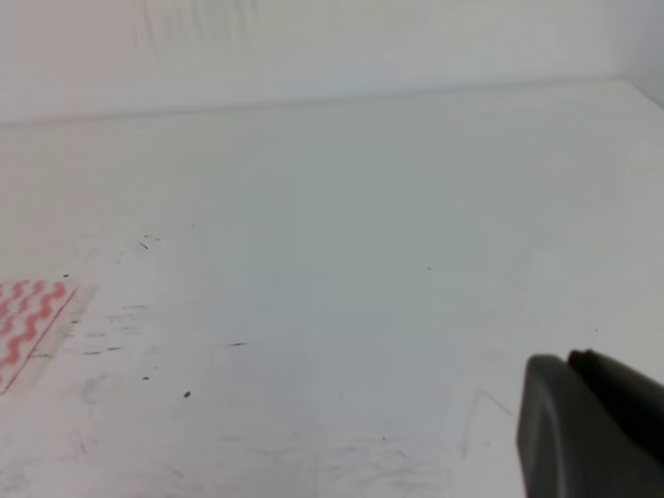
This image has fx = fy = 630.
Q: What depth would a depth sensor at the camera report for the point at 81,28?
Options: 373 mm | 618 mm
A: 618 mm
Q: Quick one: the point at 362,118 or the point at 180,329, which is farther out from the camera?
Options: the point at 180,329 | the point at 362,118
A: the point at 362,118
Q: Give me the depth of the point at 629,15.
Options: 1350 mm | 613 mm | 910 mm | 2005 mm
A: 613 mm
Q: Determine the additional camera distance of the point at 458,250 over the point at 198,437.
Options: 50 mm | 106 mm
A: 106 mm
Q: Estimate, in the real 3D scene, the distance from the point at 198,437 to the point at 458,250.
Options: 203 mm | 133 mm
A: 203 mm
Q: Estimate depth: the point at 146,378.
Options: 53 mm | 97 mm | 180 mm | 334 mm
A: 334 mm
